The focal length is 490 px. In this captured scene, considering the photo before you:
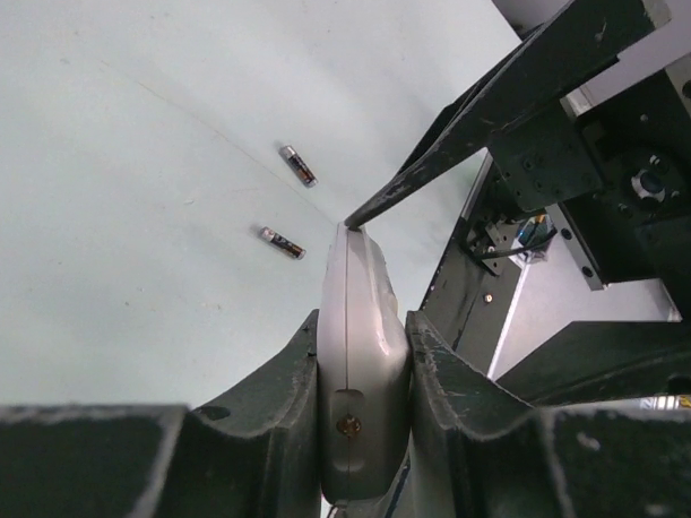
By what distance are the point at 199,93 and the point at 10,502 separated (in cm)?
41.7

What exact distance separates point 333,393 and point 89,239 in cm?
30.8

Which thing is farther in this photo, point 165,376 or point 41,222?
point 165,376

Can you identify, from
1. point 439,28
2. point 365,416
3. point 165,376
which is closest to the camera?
point 365,416

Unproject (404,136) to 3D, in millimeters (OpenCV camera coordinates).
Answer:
(65, -134, 528)

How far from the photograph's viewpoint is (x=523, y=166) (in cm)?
20.5

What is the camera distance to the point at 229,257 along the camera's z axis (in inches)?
15.87

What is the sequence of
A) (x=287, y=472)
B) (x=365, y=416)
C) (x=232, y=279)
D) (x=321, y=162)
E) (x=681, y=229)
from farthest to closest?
(x=321, y=162), (x=232, y=279), (x=681, y=229), (x=365, y=416), (x=287, y=472)

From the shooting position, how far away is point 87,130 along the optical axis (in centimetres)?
35.9

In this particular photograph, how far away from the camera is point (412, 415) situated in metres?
0.113

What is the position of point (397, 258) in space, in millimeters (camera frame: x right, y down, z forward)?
(54, -1, 501)

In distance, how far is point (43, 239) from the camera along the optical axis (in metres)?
0.335

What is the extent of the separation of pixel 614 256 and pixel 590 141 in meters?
0.058

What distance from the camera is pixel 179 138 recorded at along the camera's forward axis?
39.3 centimetres

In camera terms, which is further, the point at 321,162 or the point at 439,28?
the point at 439,28

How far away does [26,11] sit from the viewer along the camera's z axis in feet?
1.139

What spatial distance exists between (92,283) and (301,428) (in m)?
0.318

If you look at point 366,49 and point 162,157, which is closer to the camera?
point 162,157

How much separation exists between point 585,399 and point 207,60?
0.385 meters

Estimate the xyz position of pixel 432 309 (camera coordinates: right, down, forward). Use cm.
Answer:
(9.4, 5.4, 51.5)

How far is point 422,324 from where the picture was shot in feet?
0.416

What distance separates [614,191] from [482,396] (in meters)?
0.144

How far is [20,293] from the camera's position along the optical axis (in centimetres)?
32.5
